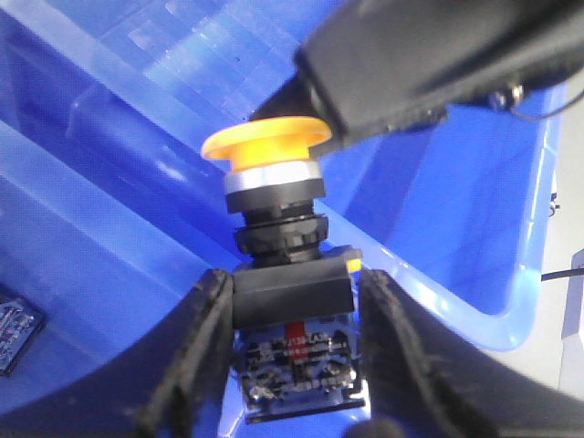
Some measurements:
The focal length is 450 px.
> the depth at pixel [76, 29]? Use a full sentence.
The camera sees pixel [76, 29] at a depth of 18.0 centimeters.
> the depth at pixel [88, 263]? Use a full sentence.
The camera sees pixel [88, 263] at a depth of 18.2 centimeters.
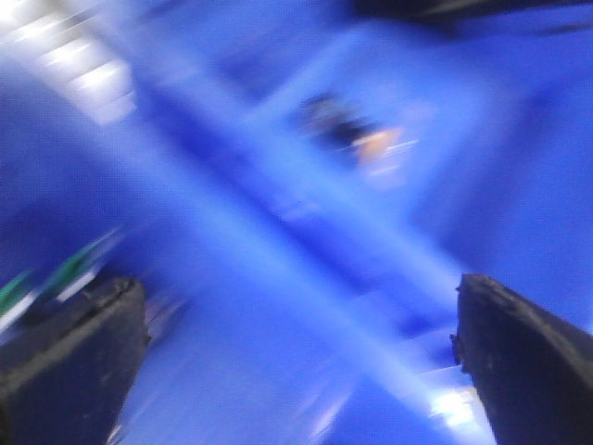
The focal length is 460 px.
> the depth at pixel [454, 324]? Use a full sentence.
The camera sees pixel [454, 324] at a depth of 24.7 centimeters.
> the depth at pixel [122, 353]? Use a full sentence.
The camera sees pixel [122, 353] at a depth of 10.1 centimeters.
